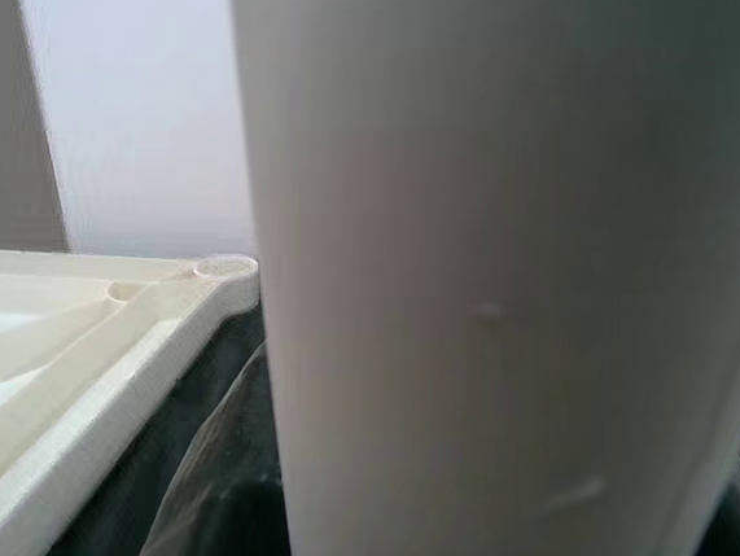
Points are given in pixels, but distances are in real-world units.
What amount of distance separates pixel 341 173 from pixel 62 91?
56.9 centimetres

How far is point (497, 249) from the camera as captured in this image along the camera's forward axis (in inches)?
1.81

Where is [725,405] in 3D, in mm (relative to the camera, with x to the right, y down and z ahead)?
(51, 18, 73)

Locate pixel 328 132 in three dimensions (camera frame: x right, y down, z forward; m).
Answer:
(-0.004, -0.013, 0.046)

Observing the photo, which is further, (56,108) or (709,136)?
(56,108)

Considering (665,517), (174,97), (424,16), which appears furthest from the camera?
(174,97)

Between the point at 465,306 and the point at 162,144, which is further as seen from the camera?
the point at 162,144

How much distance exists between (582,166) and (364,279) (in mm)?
21

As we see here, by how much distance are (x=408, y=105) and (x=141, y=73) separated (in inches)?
21.09

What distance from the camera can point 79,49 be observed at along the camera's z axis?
1.619ft

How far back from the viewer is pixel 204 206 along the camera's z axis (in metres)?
0.53

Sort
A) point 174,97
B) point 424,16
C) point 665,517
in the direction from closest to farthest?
1. point 424,16
2. point 665,517
3. point 174,97

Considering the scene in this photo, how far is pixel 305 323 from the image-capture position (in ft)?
0.18

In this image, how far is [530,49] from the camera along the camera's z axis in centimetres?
4.0

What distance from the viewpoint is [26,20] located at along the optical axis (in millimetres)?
487

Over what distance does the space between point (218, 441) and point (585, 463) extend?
1.69 inches

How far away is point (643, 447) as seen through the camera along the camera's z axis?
2.18 inches

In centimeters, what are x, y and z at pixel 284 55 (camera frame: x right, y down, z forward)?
(-0.7, -1.9, 4.5)

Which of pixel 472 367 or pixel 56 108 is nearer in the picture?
pixel 472 367

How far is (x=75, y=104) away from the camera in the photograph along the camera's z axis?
50.8 cm

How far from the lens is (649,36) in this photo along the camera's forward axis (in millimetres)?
38

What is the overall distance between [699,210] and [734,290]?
15 millimetres

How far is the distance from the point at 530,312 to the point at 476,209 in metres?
0.01
